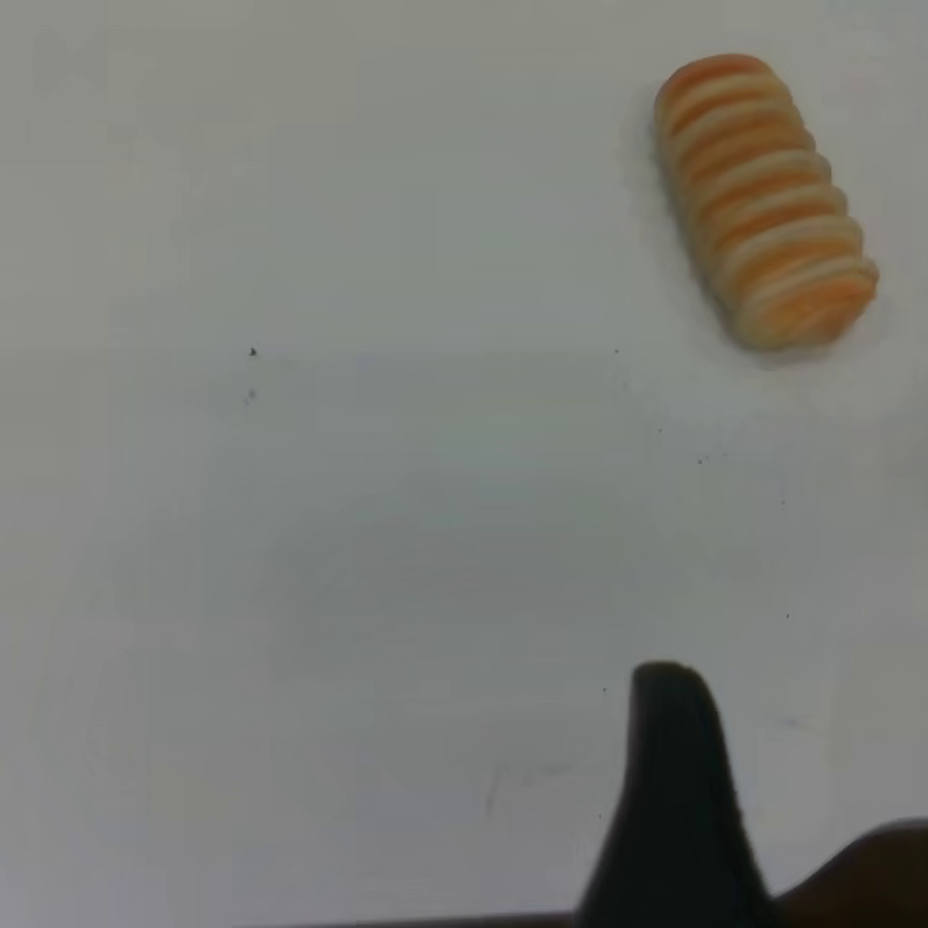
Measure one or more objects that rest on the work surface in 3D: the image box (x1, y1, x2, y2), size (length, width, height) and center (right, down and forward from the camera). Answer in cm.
orange bread roll: [655, 54, 878, 350]; [14.2, 5.8, 4.2]; [12.4, -10.9, 51.1] cm

